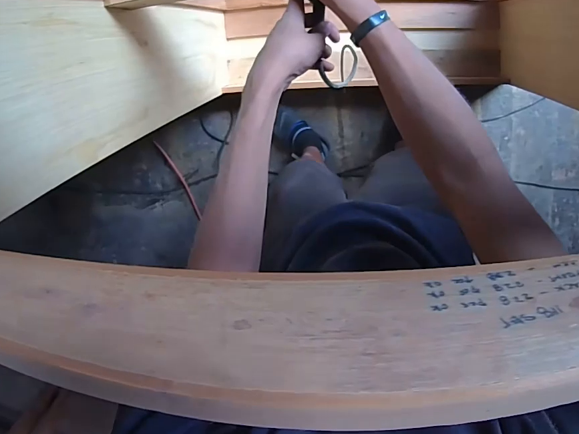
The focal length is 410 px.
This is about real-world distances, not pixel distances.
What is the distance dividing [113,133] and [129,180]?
0.964m

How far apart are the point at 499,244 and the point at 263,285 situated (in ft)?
0.675

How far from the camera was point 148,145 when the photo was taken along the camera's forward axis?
151.3cm

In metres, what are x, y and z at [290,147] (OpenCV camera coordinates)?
(0.004, -0.235, 1.376)

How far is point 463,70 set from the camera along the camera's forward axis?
1.181 meters

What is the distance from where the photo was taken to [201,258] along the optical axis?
1.357 feet

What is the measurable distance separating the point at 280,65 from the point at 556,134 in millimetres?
1318

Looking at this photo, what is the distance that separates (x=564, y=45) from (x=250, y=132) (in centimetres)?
78.3

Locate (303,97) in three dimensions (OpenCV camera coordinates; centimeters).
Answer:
(4.5, -39.2, 131.1)

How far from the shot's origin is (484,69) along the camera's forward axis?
1.168 meters

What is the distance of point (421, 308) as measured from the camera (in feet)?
0.699

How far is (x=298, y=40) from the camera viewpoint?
410 mm

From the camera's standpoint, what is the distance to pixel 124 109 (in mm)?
675

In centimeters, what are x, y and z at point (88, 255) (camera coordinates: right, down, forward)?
(-98.7, 21.9, 185.9)

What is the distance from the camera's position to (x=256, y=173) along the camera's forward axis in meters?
0.416

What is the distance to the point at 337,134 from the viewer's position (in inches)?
54.51

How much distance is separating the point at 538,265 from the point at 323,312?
14.1 cm
